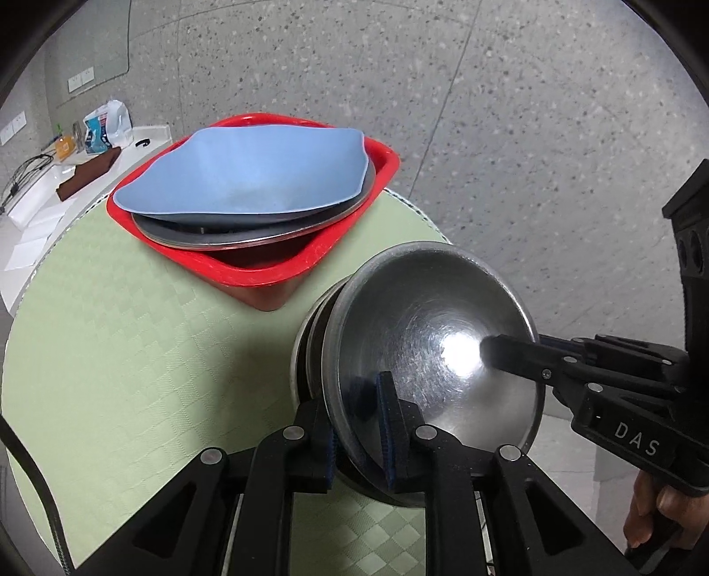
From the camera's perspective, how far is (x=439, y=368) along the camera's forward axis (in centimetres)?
13.5

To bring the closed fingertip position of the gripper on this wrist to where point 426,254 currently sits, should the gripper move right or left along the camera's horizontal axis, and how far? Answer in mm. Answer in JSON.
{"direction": "right", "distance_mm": 39}

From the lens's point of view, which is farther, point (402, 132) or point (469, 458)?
point (402, 132)

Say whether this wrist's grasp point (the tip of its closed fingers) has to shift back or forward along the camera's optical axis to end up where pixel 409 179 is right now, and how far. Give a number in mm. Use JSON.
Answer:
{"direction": "forward", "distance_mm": 317}

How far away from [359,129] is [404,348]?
416mm

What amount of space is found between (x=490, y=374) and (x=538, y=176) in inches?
15.84

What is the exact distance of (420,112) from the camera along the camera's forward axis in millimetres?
336

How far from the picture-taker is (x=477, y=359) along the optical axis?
0.464ft

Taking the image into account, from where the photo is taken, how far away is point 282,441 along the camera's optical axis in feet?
0.230

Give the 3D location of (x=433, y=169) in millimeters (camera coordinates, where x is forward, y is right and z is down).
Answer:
(415, 140, -239)

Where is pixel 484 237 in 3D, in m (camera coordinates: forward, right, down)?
(0.491, 0.266, -0.141)

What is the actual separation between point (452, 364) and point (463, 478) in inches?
3.55

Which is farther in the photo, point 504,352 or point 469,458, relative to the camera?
point 504,352

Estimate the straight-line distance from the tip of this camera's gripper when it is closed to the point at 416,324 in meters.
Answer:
0.042

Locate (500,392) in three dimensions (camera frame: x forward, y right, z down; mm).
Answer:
(133, 84, 49)

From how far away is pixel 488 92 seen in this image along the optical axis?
0.265m

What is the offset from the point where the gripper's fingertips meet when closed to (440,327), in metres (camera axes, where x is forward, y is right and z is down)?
(0.010, 0.047, -0.024)

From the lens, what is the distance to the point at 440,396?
12.9cm

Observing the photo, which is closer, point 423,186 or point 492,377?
point 492,377

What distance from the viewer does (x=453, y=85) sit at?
0.278 m

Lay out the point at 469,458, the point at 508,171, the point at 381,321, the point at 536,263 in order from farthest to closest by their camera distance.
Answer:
1. the point at 536,263
2. the point at 508,171
3. the point at 381,321
4. the point at 469,458

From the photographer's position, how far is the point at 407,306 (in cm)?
13.5

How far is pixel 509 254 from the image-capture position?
0.498 metres

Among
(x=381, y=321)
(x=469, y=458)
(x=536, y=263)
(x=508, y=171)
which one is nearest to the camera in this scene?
(x=469, y=458)

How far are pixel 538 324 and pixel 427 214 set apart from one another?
0.454 metres

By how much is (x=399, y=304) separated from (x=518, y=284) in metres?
0.558
